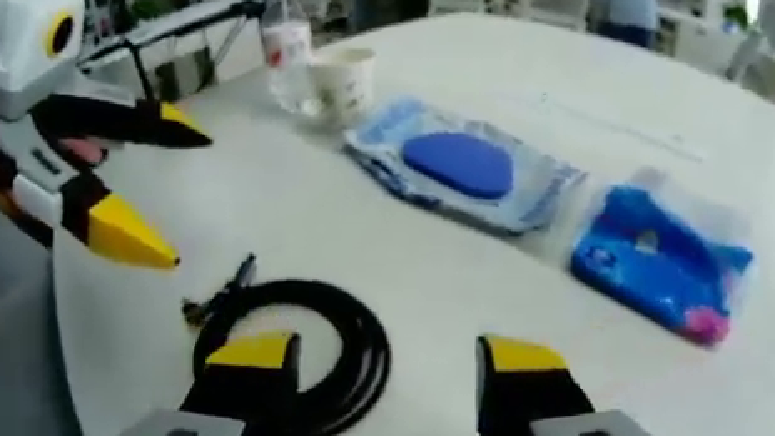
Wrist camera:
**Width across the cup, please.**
6 centimetres

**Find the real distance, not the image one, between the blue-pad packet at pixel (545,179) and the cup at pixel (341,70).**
22 centimetres

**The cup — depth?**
34 centimetres

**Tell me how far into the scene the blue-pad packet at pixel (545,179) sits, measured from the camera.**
27 centimetres

